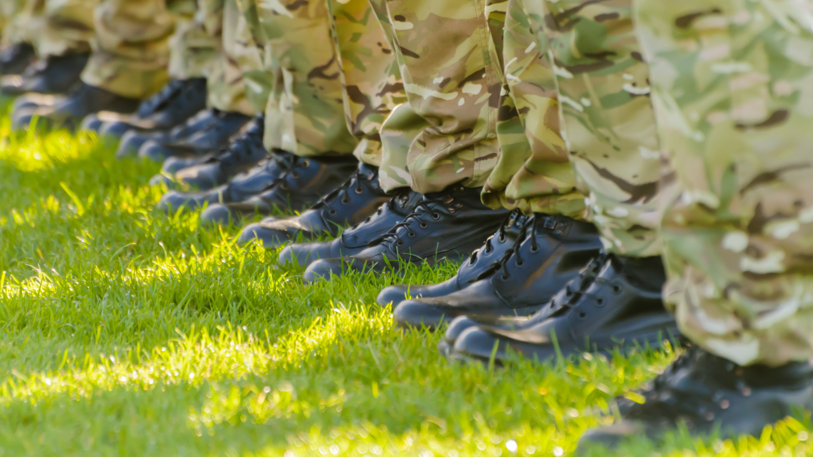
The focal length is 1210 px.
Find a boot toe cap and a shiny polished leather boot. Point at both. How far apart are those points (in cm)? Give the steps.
Boot toe cap: at (418, 315), depth: about 156.0 cm
Shiny polished leather boot: at (580, 317), depth: about 144.6 cm
Gap across the image: about 19.4 cm
Depth gap = 156.0 - 144.6 = 11.4 cm
Distance = sqrt(gap across the image^2 + depth gap^2) = sqrt(19.4^2 + 11.4^2) = 22.5 cm
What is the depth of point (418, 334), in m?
1.535
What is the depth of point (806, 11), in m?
1.168
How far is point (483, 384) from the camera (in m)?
1.386
